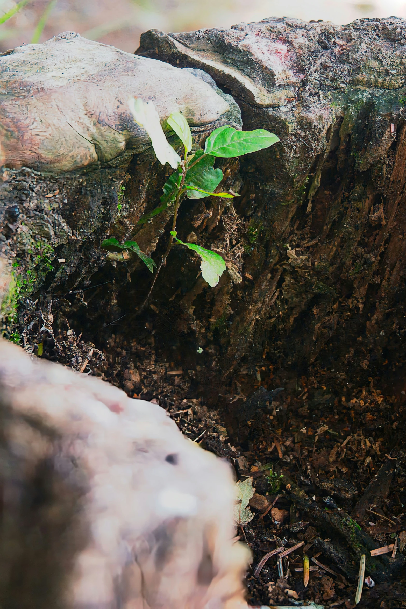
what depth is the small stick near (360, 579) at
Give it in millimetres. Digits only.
207
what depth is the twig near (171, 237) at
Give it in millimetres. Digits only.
224
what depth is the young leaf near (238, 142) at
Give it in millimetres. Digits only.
198
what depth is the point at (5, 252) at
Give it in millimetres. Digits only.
173
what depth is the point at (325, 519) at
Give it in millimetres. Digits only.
227
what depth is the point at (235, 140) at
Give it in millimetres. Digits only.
198
